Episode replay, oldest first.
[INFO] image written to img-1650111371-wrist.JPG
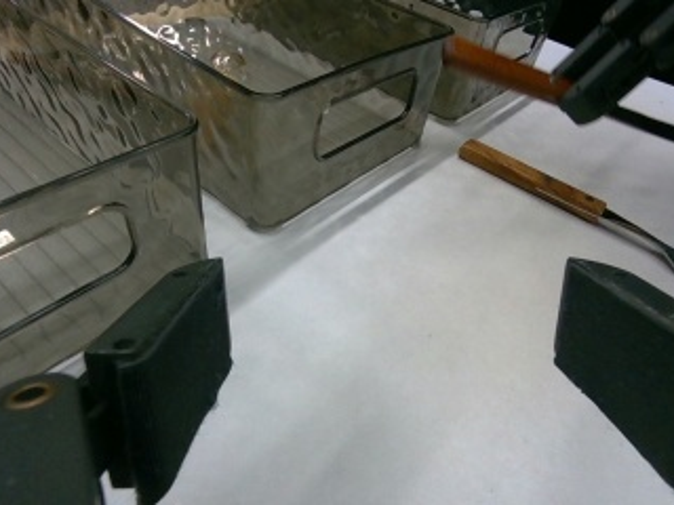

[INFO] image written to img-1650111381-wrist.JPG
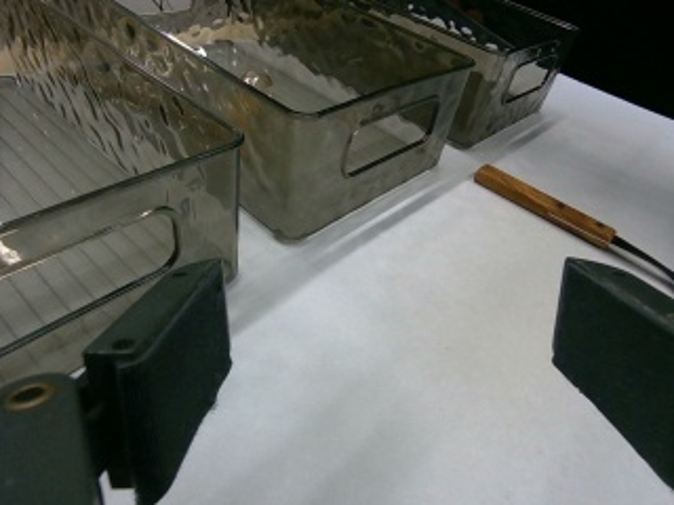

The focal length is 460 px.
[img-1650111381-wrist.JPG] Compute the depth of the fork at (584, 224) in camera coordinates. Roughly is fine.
Along the camera's viewing axis, the fork at (584, 224) is 29 centimetres out.
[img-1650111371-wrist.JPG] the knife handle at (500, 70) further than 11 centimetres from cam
yes
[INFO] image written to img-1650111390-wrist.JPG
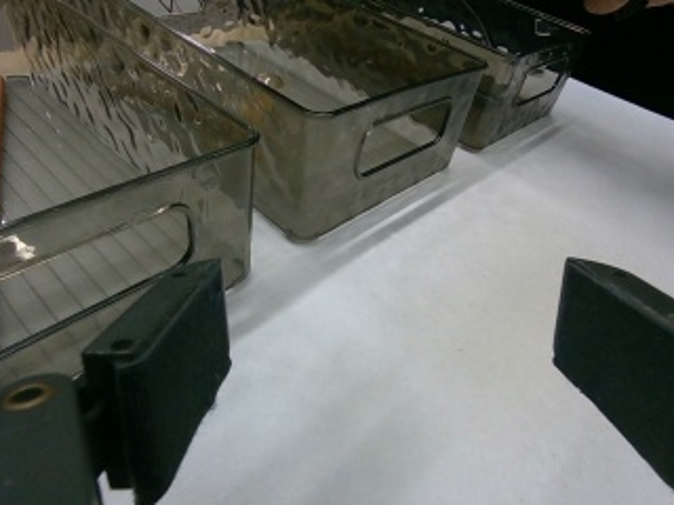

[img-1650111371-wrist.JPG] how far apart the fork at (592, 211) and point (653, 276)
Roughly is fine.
Measured in 3D, the distance from the fork at (592, 211) to point (653, 276) is 5 centimetres.
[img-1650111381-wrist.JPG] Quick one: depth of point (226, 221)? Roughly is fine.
The distance between the camera and point (226, 221) comes out to 19 centimetres.
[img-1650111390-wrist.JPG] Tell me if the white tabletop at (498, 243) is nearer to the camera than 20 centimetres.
no
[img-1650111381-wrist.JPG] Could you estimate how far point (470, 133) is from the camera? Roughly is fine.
Measured from the camera, point (470, 133) is 35 centimetres away.
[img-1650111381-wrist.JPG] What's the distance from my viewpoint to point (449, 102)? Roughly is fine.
The camera depth at point (449, 102) is 29 centimetres.
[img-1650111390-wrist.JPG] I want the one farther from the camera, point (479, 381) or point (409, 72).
Given point (479, 381) and point (409, 72), the farther one from the lens is point (409, 72).
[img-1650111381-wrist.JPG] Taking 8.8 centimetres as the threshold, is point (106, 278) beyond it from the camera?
yes
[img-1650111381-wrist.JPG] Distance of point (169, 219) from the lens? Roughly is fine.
Looking through the camera, point (169, 219) is about 18 centimetres away.
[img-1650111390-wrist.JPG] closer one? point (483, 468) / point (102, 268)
Of point (102, 268) and point (483, 468), the one nearer the lens is point (483, 468).
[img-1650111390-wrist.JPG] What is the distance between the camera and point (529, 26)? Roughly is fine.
The camera sees point (529, 26) at a depth of 43 centimetres.
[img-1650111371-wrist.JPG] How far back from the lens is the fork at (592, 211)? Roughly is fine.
The range from the camera to the fork at (592, 211) is 27 centimetres.
